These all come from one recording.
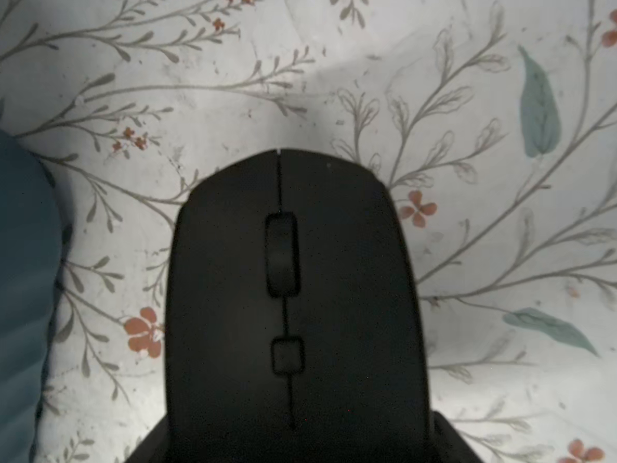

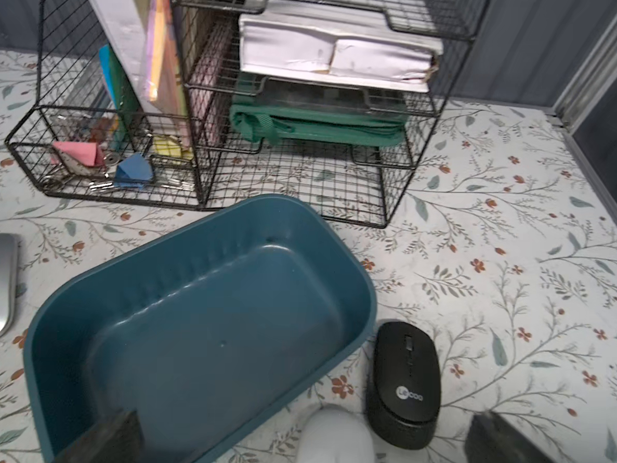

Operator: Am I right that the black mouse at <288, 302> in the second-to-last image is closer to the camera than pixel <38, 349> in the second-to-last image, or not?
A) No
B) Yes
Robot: B
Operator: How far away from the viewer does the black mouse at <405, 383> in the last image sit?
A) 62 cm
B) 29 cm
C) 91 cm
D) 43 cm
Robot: B
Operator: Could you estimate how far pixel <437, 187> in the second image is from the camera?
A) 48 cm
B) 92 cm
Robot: A
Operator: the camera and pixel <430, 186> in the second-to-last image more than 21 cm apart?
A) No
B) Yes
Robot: A
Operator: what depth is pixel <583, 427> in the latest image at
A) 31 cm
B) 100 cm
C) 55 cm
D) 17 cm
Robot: A
